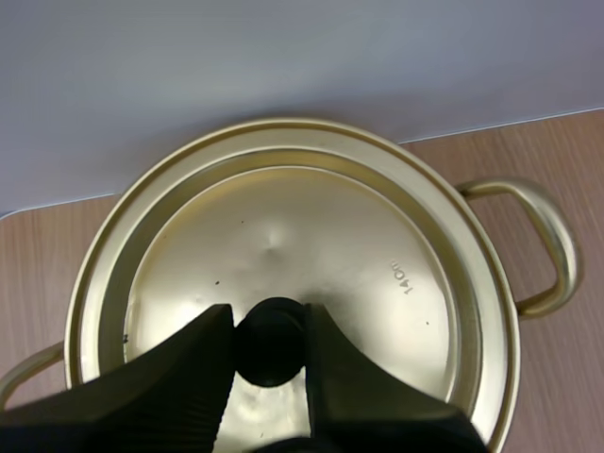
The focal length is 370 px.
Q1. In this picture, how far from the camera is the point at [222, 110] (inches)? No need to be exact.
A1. About 6 in.

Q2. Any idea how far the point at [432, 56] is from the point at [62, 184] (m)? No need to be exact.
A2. About 0.19 m.

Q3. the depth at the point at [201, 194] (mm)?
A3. About 150 mm.

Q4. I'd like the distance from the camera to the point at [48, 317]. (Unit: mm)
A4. About 226 mm.

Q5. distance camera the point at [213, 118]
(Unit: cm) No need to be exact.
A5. About 15 cm.

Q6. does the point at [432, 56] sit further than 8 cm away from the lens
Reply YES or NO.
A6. YES.

